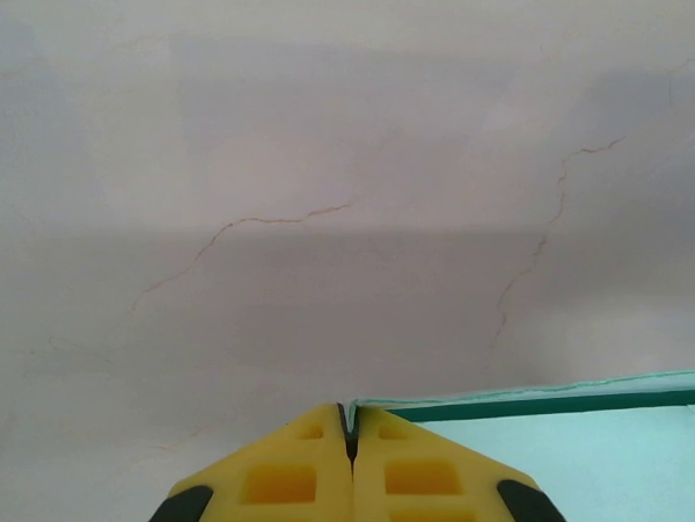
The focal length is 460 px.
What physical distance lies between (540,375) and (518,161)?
14.5 cm

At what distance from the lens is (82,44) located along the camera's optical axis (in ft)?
0.900

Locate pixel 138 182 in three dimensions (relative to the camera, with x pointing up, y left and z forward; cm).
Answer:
(4.2, 11.1, 24.1)

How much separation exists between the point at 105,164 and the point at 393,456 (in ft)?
0.766

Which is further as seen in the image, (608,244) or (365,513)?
(608,244)

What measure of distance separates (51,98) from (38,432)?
180mm

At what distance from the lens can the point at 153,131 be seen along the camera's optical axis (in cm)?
25.8

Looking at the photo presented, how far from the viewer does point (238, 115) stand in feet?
0.902

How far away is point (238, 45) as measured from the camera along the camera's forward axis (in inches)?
11.84

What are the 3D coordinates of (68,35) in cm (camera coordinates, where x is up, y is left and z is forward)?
(13.7, 16.9, 27.5)

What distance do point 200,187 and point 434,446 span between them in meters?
0.210

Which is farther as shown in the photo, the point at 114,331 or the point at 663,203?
the point at 663,203

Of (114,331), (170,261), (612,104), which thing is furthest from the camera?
(612,104)

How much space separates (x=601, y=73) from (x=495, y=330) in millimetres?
265

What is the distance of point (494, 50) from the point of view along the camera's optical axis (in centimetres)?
35.7

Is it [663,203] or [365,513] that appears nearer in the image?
[365,513]

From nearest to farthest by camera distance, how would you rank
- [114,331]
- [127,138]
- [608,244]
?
[114,331] → [127,138] → [608,244]

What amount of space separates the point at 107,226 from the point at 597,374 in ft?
0.887

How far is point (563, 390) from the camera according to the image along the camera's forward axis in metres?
0.242

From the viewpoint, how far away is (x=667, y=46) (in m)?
0.414

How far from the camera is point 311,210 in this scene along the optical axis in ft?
0.840

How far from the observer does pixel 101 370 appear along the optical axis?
19.7cm

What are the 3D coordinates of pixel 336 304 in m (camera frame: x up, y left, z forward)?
(-0.022, 0.006, 0.234)
